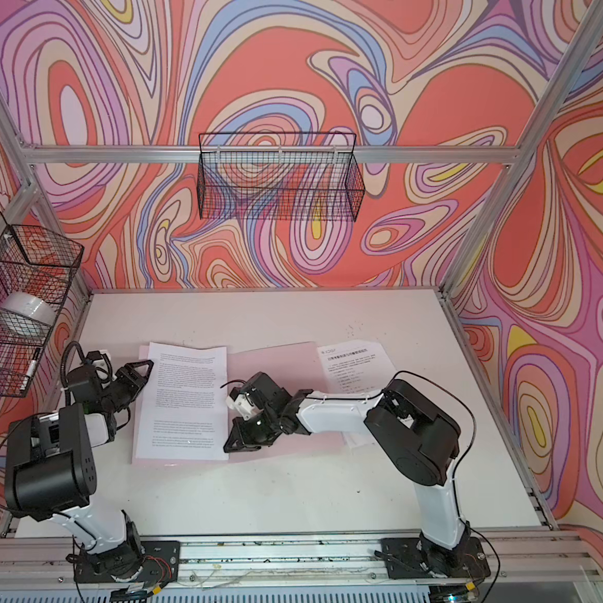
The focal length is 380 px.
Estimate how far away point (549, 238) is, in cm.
85.1
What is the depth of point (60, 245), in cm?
86.9
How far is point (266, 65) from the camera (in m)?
0.815
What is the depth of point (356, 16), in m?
0.758
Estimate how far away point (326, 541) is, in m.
0.780
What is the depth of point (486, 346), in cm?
109.0
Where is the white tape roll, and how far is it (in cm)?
(20, 311), 72.0 cm
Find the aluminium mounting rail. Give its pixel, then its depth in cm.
(555, 559), 76.7 cm
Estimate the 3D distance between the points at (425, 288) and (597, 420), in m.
0.639
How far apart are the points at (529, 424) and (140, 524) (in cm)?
94.5
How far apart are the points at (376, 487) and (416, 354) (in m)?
0.412
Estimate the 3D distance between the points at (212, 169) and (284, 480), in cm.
78.8
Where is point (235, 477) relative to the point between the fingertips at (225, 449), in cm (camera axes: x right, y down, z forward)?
2.4, 5.6, -2.8
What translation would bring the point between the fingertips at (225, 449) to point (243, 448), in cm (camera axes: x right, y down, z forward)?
4.4, -3.0, -8.8
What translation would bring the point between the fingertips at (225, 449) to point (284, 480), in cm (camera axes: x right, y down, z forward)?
13.6, 5.9, -3.5
